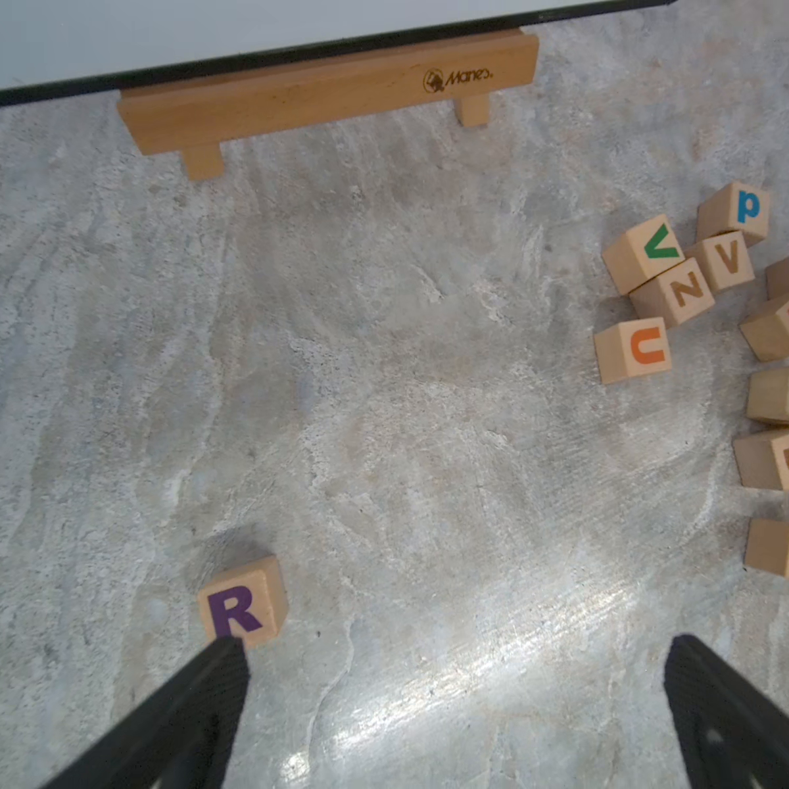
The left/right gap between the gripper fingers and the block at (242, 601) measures 97 mm to the left.
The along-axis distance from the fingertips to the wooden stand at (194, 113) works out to 157 mm.
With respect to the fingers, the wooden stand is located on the left.
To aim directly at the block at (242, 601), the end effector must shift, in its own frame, down.
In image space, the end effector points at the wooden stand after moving up.
